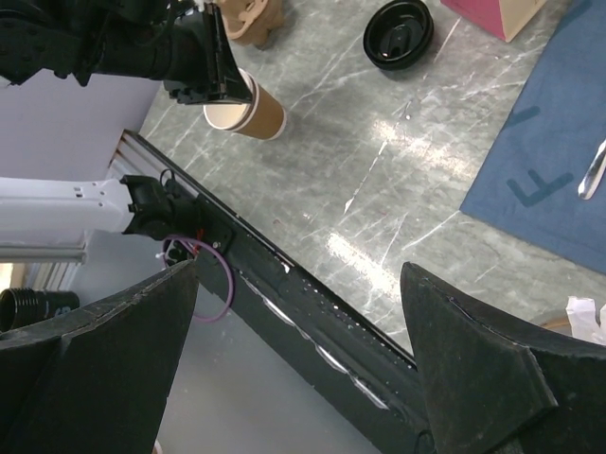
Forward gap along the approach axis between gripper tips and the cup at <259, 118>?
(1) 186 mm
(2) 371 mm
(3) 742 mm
2
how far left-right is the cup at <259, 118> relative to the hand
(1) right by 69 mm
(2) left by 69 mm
2
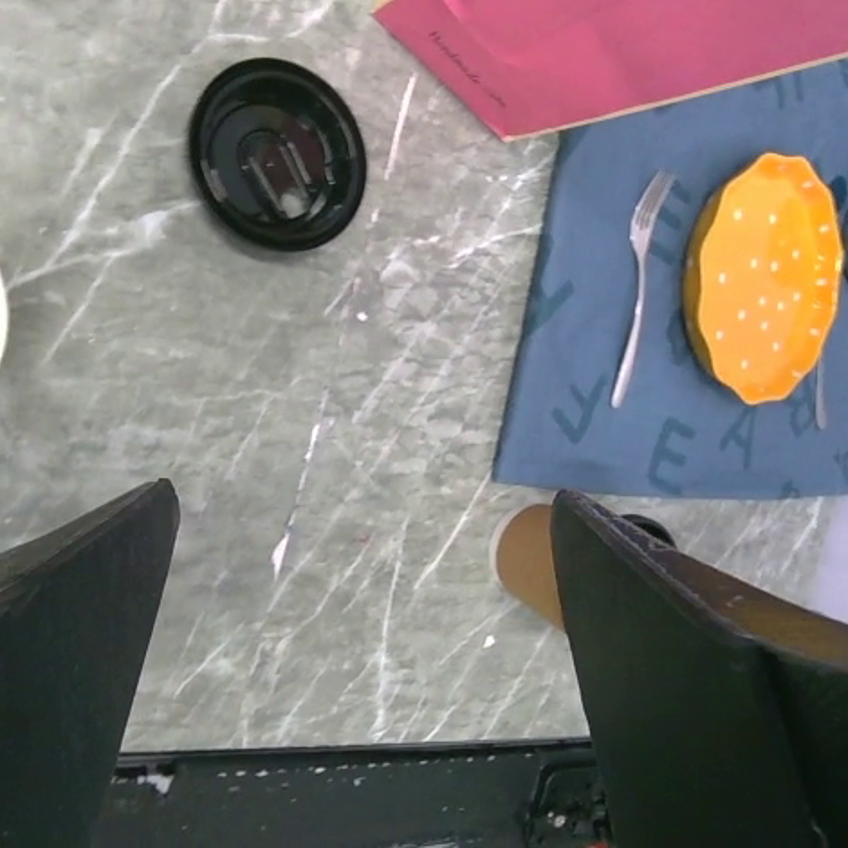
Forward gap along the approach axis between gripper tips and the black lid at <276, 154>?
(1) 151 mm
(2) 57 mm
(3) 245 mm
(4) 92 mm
3
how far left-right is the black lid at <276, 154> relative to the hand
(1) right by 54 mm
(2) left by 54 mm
2
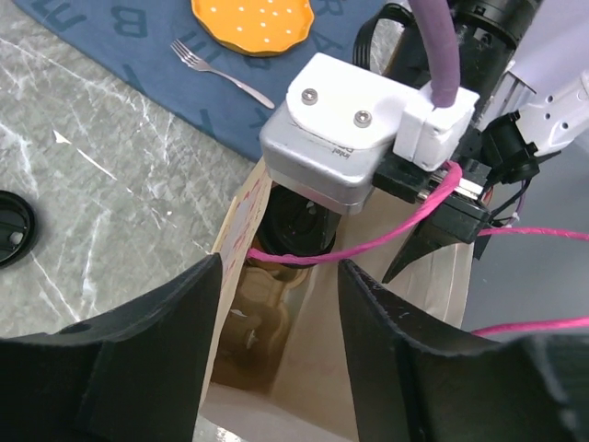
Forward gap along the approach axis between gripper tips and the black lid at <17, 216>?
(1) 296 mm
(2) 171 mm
2
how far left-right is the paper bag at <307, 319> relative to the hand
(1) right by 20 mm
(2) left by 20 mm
1
